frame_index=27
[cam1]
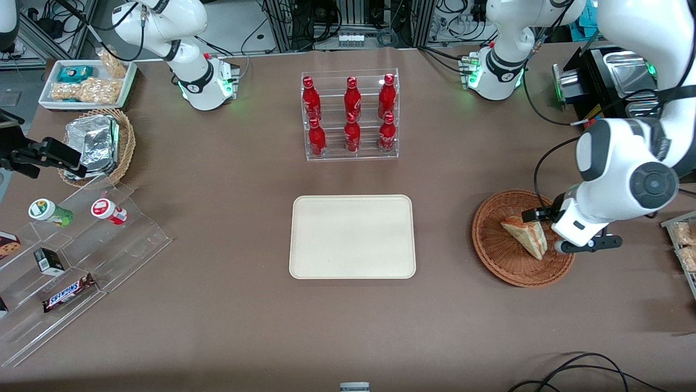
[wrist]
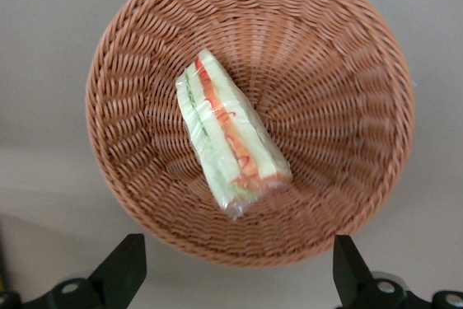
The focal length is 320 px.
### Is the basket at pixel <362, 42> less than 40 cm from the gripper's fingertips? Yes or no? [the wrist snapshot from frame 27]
Yes

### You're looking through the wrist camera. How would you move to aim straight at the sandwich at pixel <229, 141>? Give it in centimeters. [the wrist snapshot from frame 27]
Left by 1.4 cm, up by 3.7 cm

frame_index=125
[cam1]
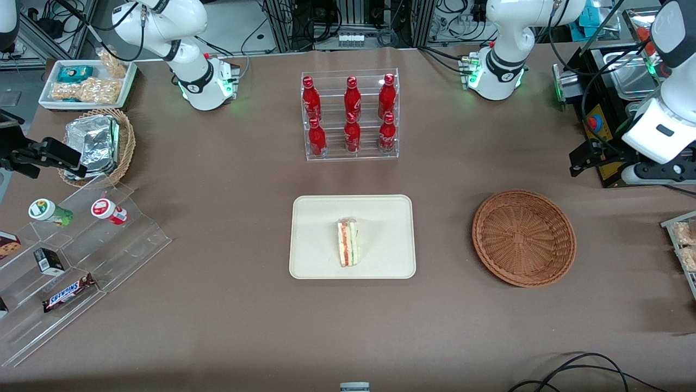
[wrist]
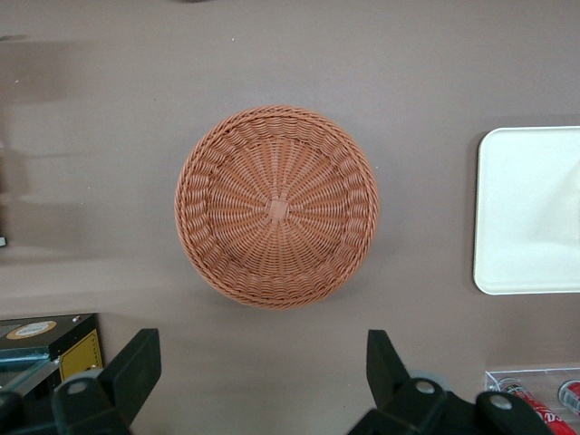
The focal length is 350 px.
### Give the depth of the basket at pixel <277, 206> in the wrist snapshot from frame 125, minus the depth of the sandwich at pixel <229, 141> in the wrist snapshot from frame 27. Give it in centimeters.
31.3 cm

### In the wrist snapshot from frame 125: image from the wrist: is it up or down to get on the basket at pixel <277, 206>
Up

